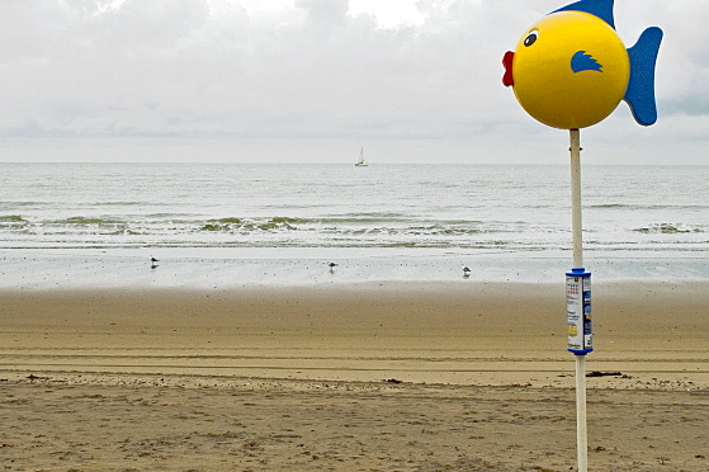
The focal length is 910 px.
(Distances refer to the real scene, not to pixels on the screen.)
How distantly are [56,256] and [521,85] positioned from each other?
19.3 m

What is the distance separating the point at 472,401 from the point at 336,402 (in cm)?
109

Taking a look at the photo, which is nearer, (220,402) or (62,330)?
(220,402)

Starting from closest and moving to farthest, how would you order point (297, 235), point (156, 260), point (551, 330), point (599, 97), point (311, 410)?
point (599, 97)
point (311, 410)
point (551, 330)
point (156, 260)
point (297, 235)

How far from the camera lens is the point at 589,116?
4.78m

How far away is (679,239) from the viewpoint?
28.1 meters

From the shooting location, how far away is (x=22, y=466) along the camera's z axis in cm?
549

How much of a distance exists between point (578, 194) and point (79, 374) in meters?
6.10

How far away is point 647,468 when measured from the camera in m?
5.46

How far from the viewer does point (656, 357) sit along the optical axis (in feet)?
34.0

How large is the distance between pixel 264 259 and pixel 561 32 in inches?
686

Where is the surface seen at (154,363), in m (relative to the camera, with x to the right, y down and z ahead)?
(-2.15, 1.37, 9.91)

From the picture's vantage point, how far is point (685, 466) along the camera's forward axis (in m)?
5.48

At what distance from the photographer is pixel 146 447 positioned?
591 centimetres

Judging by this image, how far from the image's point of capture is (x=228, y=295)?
1573 centimetres

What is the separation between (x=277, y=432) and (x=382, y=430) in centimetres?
73

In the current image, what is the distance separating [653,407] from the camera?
7016 millimetres

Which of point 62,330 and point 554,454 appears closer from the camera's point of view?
point 554,454

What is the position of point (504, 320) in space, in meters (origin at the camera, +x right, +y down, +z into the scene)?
(2.18, 1.23, 13.21)

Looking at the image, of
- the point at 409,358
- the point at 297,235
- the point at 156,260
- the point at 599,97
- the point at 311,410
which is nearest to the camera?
the point at 599,97

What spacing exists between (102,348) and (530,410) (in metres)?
5.96

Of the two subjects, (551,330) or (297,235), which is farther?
(297,235)

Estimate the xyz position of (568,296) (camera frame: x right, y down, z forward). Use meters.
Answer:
(1.17, 0.33, 4.92)
